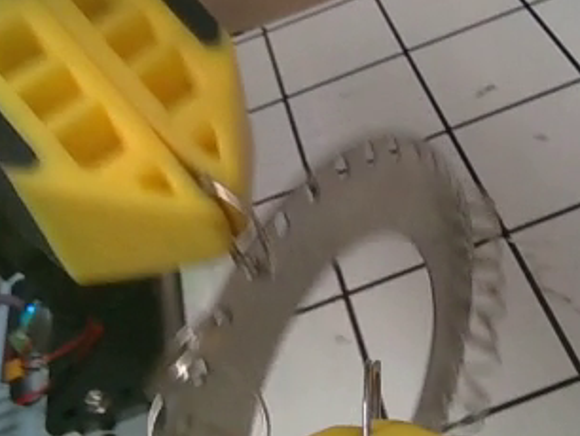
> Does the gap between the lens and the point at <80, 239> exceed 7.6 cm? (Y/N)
Y
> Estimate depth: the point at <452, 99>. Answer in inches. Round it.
20 in
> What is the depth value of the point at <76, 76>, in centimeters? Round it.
14 cm
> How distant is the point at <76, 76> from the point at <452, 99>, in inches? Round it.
16 in
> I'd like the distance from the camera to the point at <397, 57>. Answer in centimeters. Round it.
57 cm
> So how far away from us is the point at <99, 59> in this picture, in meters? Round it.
0.14 m
